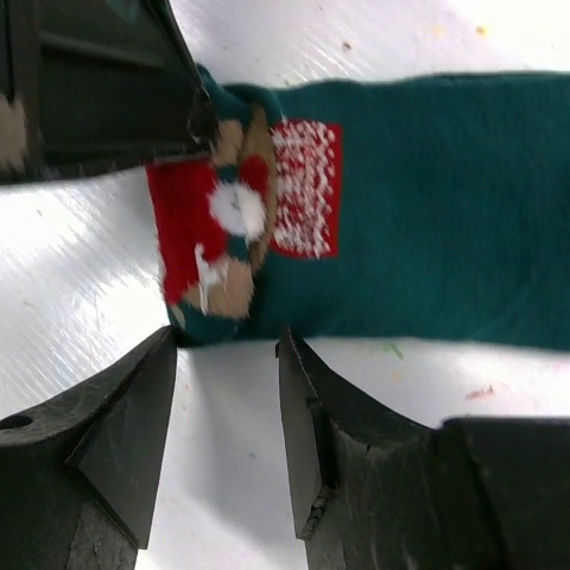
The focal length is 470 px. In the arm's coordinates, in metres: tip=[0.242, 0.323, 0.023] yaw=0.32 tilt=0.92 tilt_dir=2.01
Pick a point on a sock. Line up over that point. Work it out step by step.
Sock: pixel (435, 208)
Where the gripper would land: (225, 340)
Error right in the picture ≈ 0.065 m
Error up in the picture ≈ 0.042 m
Picture right, in the arm's axes = (cos(yaw), sin(yaw)) = (cos(0.32), sin(0.32)) = (0.949, 0.315)
Picture up, in the arm's axes = (-sin(yaw), cos(yaw)) = (-0.315, 0.949)
Move = error right × picture right + error up × picture up = 0.065 × (0.949, 0.315) + 0.042 × (-0.315, 0.949) = (0.048, 0.060) m
New position = tip + move = (0.242, 0.323) + (0.048, 0.060) = (0.290, 0.383) m
Distance to move = √(0.048² + 0.060²) = 0.077 m
Lined up already (within 0.02 m)? 0.077 ≥ 0.02, so no
